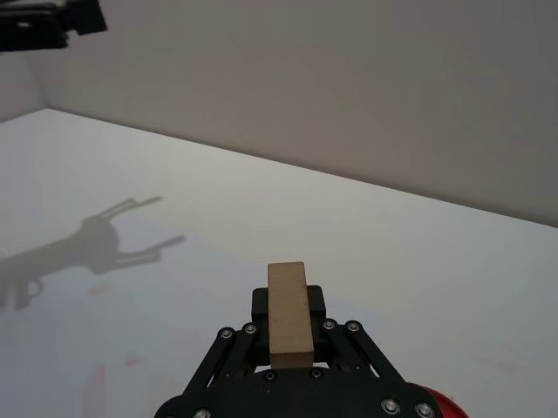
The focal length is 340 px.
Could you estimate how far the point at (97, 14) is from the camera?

20.4 cm

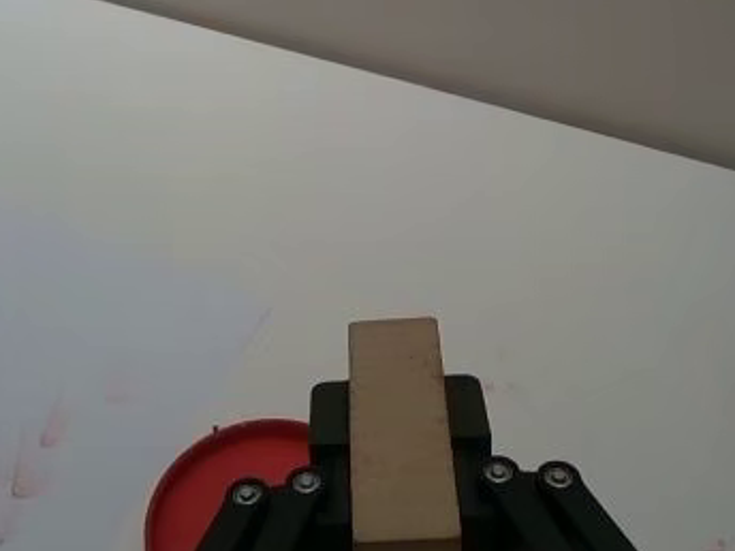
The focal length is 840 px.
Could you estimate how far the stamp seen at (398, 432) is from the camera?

15.1 cm

